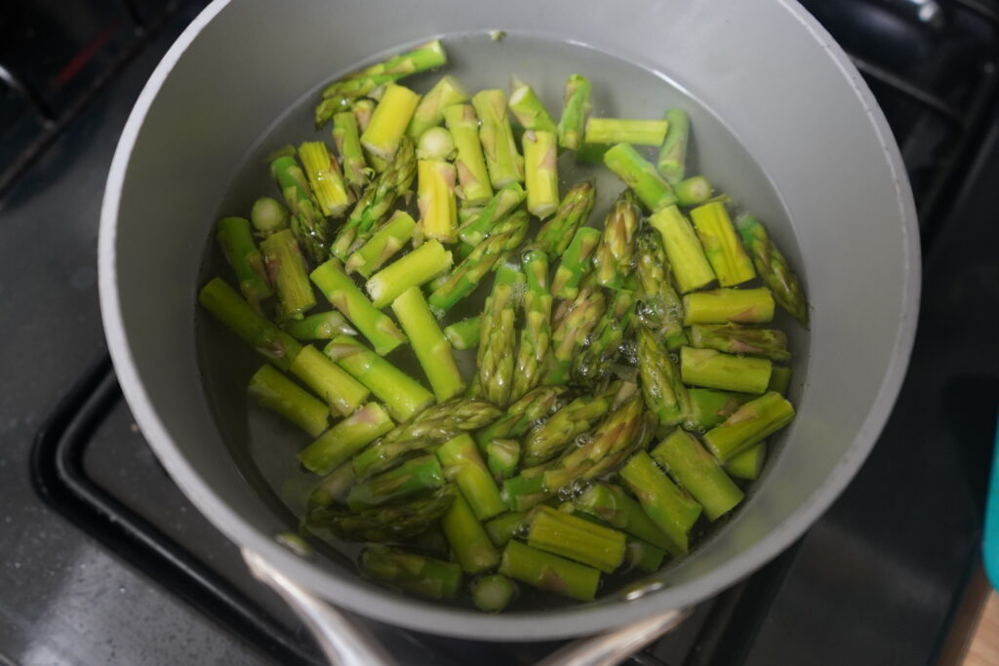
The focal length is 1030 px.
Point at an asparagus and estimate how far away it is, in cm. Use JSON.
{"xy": [534, 324], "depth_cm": 28.8}
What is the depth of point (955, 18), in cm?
33.4
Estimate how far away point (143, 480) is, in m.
0.289
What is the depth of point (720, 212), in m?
0.301
